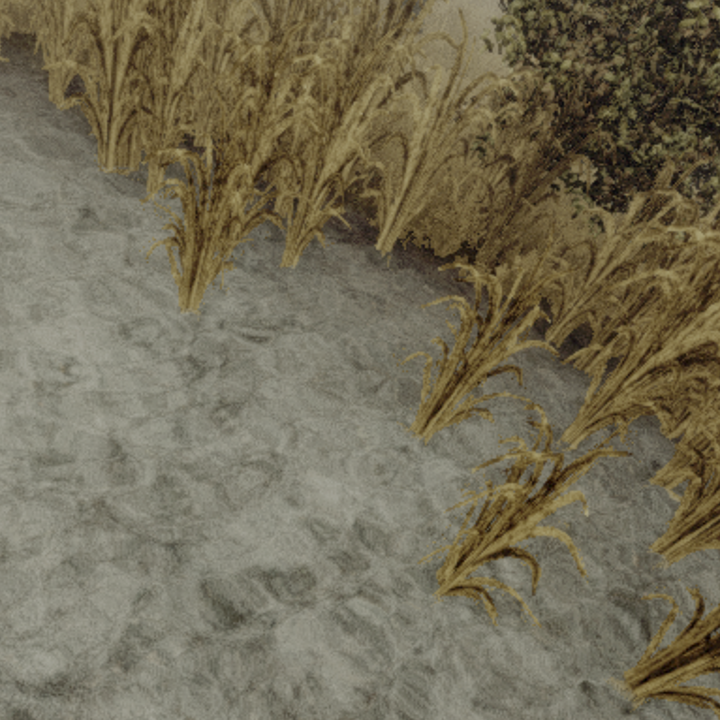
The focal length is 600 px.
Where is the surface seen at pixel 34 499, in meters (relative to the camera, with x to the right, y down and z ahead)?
(-1.49, 0.63, 2.52)

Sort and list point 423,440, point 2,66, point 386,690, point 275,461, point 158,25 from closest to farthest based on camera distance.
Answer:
point 386,690 → point 275,461 → point 423,440 → point 158,25 → point 2,66

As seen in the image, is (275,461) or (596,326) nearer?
(275,461)

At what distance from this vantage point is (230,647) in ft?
7.78

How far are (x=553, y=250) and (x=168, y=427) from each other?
412cm

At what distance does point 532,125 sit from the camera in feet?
18.2

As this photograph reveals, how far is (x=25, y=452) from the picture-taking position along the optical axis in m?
2.69

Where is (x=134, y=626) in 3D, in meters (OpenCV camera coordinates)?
(-0.94, 1.11, 2.28)

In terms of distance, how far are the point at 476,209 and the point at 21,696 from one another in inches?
194

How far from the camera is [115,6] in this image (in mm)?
4253

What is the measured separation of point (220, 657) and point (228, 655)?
0.03 m

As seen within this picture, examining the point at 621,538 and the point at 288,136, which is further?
the point at 288,136

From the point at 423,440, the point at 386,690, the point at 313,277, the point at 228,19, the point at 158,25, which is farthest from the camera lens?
the point at 228,19

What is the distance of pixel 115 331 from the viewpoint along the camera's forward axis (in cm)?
355

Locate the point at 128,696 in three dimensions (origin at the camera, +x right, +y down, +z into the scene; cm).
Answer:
(-89, 130, 206)

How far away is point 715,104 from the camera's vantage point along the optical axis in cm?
594

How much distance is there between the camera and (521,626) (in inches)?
121

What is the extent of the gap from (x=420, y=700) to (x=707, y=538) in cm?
207

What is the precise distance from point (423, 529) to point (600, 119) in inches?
153

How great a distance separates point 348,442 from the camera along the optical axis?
11.9ft

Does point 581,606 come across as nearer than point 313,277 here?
Yes

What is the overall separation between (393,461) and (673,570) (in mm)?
1872

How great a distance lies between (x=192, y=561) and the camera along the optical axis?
8.57ft
